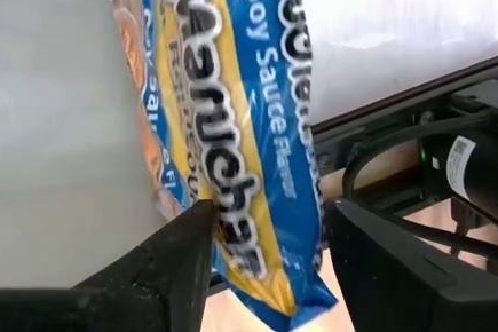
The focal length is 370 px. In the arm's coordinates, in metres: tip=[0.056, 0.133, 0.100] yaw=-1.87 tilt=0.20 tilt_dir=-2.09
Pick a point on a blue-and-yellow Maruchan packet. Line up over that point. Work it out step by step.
Blue-and-yellow Maruchan packet: at (206, 0)
Going straight down, the gripper lands at: (269, 212)
Error right in the picture ≈ -0.016 m
Error up in the picture ≈ 0.058 m
Picture right, in the arm's axes = (cos(yaw), sin(yaw)) = (cos(-1.87), sin(-1.87)) = (-0.295, -0.956)
Picture up, in the arm's axes = (-sin(yaw), cos(yaw)) = (0.956, -0.295)
Move = error right × picture right + error up × picture up = -0.016 × (-0.295, -0.956) + 0.058 × (0.956, -0.295) = (0.060, -0.002) m
Target = tip + move = (0.056, 0.133) + (0.060, -0.002) = (0.116, 0.131) m
Distance to move = √(0.060² + (-0.002)²) = 0.060 m
Lined up to begin with (within 0.02 m)? 0.060 ≥ 0.02, so no
